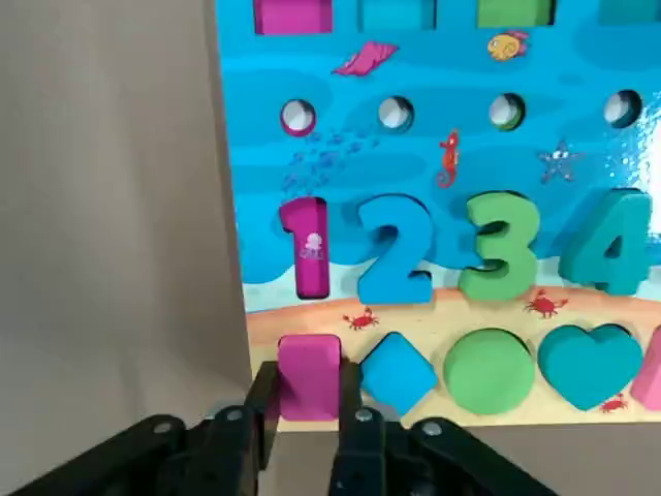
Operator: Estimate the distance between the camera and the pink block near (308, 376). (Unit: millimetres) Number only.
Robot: 145
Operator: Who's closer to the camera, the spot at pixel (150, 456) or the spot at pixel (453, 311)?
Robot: spot at pixel (150, 456)
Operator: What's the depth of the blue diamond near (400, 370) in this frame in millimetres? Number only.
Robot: 163
